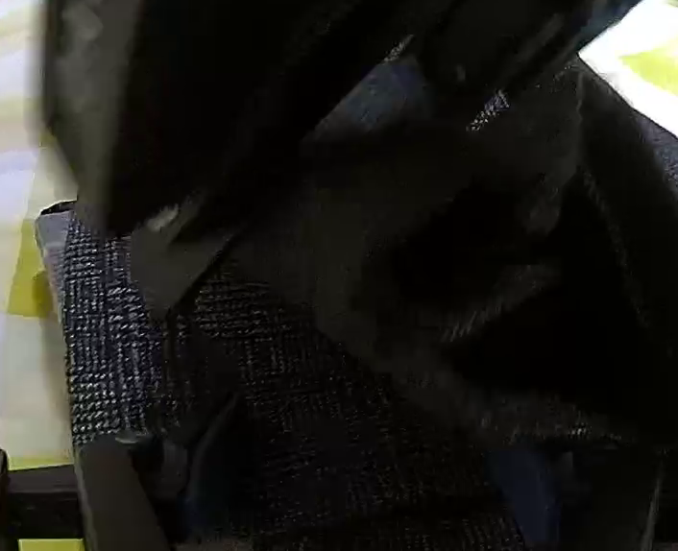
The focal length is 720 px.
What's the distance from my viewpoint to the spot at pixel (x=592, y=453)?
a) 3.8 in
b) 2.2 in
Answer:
a) 3.8 in
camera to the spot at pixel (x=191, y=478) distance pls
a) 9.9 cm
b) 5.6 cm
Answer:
a) 9.9 cm
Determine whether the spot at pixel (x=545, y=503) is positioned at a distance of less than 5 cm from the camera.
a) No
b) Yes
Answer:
a) No
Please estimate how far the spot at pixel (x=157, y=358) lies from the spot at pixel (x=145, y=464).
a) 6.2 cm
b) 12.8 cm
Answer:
a) 6.2 cm
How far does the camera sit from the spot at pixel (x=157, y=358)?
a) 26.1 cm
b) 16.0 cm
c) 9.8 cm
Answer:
b) 16.0 cm
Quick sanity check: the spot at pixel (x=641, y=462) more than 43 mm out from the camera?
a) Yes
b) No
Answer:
a) Yes
